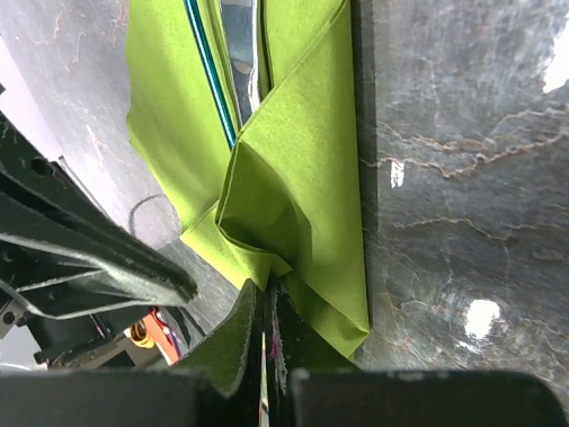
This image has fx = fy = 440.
> How far does the camera sit from the surface at column 459, row 45? No need to be exact.
0.07m
> How far does the camera sit from the surface at column 61, row 103? No need to be exact.
0.41m
> How far does the camera sit from the surface at column 458, row 186? No need to be exact.
0.09m
> How far does the camera sit from the surface at column 138, row 77? No need to be exact.
0.20m
> How far does the camera sit from the surface at column 103, row 73? No need to be exact.
0.25m
